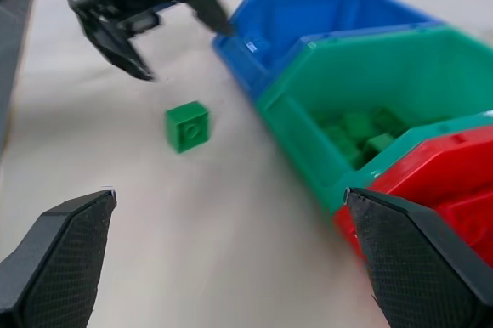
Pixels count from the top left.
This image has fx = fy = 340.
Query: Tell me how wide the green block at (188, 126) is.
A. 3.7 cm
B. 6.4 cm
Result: A. 3.7 cm
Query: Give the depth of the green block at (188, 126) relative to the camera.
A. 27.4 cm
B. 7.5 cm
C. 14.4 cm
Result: A. 27.4 cm
